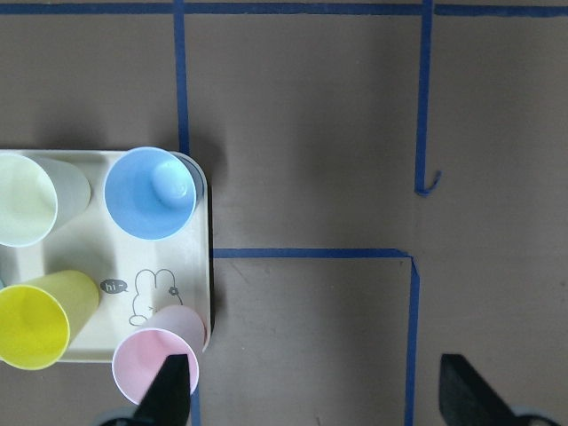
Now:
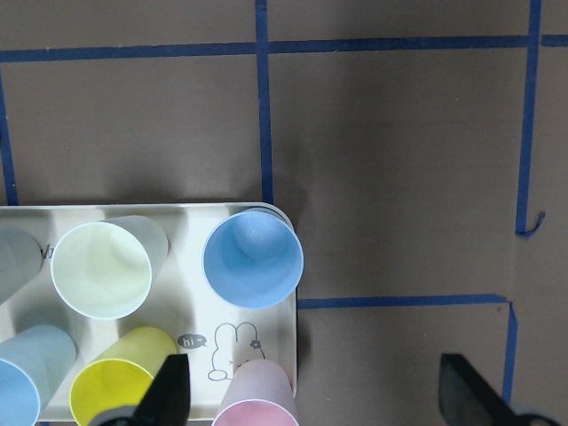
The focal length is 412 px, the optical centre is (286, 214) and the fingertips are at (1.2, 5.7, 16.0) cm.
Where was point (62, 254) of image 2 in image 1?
out of view
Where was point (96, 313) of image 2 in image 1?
[8, 241]
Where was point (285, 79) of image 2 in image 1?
[199, 38]
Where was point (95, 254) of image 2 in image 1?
[18, 193]
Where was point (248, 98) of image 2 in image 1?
[166, 54]
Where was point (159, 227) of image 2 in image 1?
[81, 174]
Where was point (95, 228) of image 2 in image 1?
[16, 165]
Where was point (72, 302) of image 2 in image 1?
out of view
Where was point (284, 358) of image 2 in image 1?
[200, 305]
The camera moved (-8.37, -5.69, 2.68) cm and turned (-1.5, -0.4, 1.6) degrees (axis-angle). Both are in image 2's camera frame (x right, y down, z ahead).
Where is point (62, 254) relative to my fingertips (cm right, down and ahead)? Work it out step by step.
Same point in image 1: out of view, so can't triangulate
Estimated depth ≈ 30.2 cm
Right of the camera = (x - centre x) · depth / focal length = (62 - 286) · 30.2 / 412 = -16.4 cm
Down from the camera = (y - centre y) · depth / focal length = (254 - 214) · 30.2 / 412 = 2.9 cm
From the fingertips = (right, down, depth) - fingertips = (-16.4, 2.9, 30.2) - (1.2, 5.7, 16.0) = (-17.6, -2.8, 14.2) cm
Would closing now pinch that exact spot? no
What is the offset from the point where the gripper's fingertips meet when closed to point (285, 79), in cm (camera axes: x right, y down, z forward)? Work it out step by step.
Same point in image 1: (199, 38)
Lens distortion: small
Corrected for the turn = (199, 38) rotated by (1.5, 0.4, -1.6) degrees = (196, 28)
Shift in x = 196 - 285 = -89 px
Pixels from centre = 196 - 286 = -90 px
Depth = (focal length · move right - pixels from centre · move ahead) / shift = (412 · (-8.37) - (-90) · 2.68) / (-89) = (-3448.44 - (-241.2)) / (-89) = -3207.24 / (-89) = 36.0 cm
Right of the camera = (x - centre x) · depth / focal length = (285 - 286) · 36.0 / 412 = -0.1 cm
Down from the camera = (y - centre y) · depth / focal length = (79 - 214) · 36.0 / 412 = -11.8 cm
From the fingertips = (right, down, depth) - fingertips = (-0.1, -11.8, 36.0) - (1.2, 5.7, 16.0) = (-1.3, -17.5, 20.0) cm
Would closing now pinch that exact spot? no
